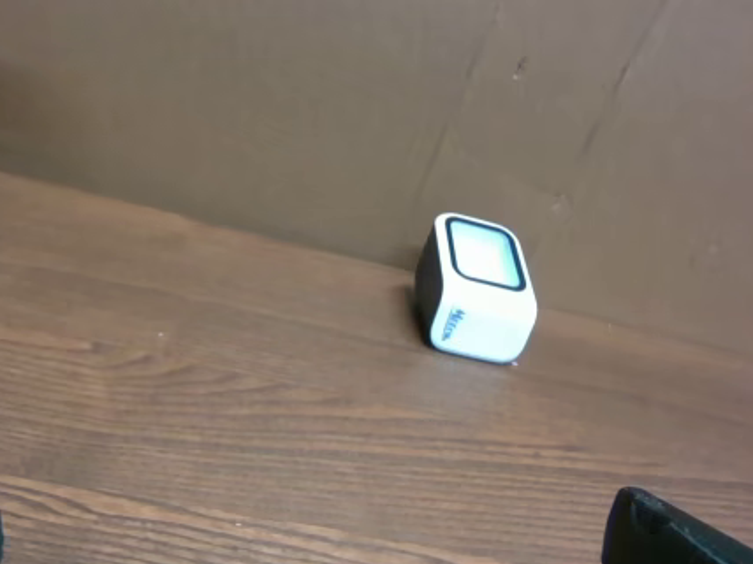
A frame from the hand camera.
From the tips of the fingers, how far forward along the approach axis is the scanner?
14.8 inches

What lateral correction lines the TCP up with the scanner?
6.4 inches right

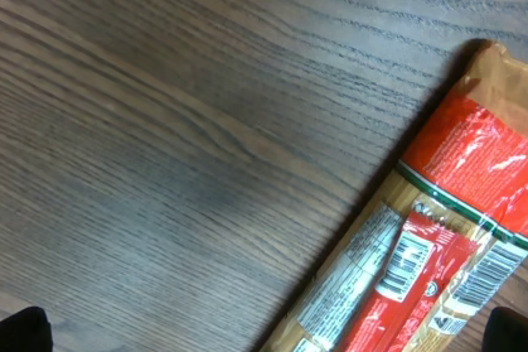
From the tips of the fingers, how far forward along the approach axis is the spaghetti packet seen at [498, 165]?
3.8 inches

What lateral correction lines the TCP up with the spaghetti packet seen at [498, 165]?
4.2 inches right

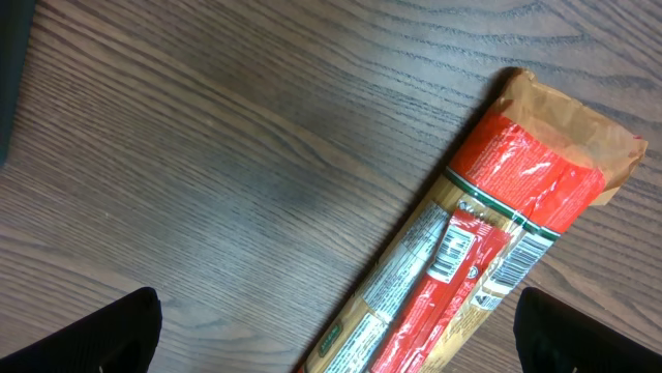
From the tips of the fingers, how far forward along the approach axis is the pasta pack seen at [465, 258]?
3.3 inches

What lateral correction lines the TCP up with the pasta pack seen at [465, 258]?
3.0 inches right

